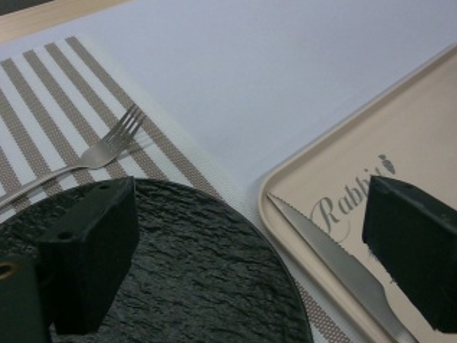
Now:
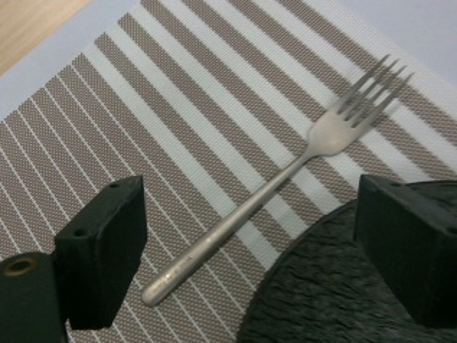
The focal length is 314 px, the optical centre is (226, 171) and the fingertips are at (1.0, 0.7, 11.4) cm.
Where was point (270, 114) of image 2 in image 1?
[60, 137]
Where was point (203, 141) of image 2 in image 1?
[2, 149]
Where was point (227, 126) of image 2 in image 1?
[25, 141]
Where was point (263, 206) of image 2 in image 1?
[26, 195]
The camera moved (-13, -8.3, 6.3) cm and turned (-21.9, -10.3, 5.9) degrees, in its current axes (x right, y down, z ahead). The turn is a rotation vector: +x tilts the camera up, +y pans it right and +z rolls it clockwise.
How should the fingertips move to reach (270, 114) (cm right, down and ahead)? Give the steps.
Match in image 1: (60, 137)
Lens distortion: small
Corrected for the turn = (60, 137) rotated by (21.9, 10.3, -5.9) degrees = (105, 28)
Shift in x = 105 - 270 = -165 px
Pixels from centre = 105 - 226 = -121 px
Depth = (focal length * move right - pixels from centre * move ahead) / shift = (314 * (-13) - (-121) * 6.3) / (-165) = (-4082 - (-762.3)) / (-165) = -3319.7 / (-165) = 20.1 cm
Right of the camera = (x - centre x) * depth / focal length = (270 - 226) * 20.1 / 314 = 2.8 cm
Down from the camera = (y - centre y) * depth / focal length = (114 - 171) * 20.1 / 314 = -3.6 cm
From the fingertips = (right, down, depth) - fingertips = (2.8, -3.6, 20.1) - (1.0, 0.7, 11.4) = (1.8, -4.3, 8.7) cm
Between the fingers? no
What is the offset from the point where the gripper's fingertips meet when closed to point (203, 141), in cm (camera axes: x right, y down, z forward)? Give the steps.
Match in image 1: (2, 149)
Lens distortion: small
Corrected for the turn = (2, 149) rotated by (21.9, 10.3, -5.9) degrees = (57, 49)
Shift in x = 57 - 203 = -146 px
Pixels from centre = 57 - 226 = -169 px
Depth = (focal length * move right - pixels from centre * move ahead) / shift = (314 * (-13) - (-169) * 6.3) / (-146) = (-4082 - (-1064.7)) / (-146) = -3017.3 / (-146) = 20.7 cm
Right of the camera = (x - centre x) * depth / focal length = (203 - 226) * 20.7 / 314 = -1.5 cm
Down from the camera = (y - centre y) * depth / focal length = (141 - 171) * 20.7 / 314 = -2.0 cm
From the fingertips = (right, down, depth) - fingertips = (-1.5, -2.0, 20.7) - (1.0, 0.7, 11.4) = (-2.5, -2.7, 9.3) cm
Between the fingers? no
